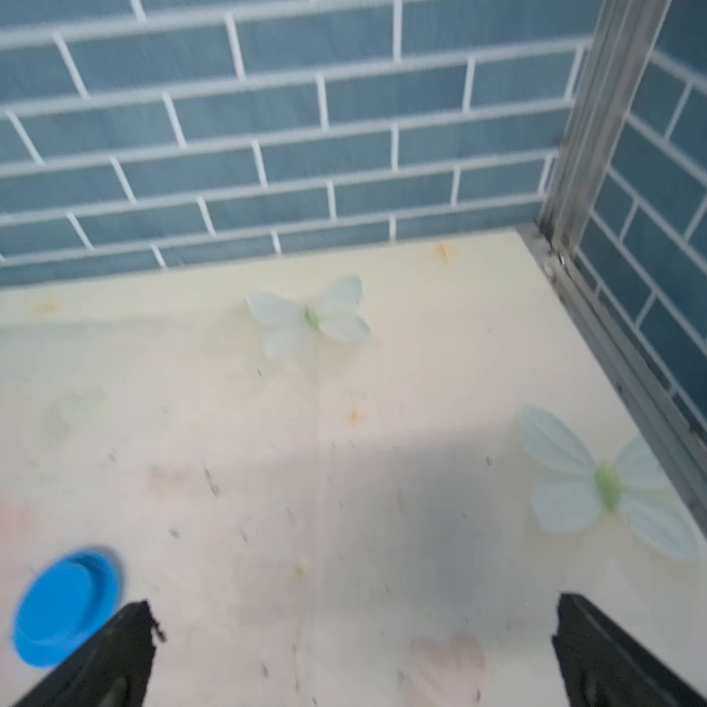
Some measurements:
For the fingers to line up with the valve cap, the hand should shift 14.4 cm to the left.
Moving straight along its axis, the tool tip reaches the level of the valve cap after 7.9 cm.
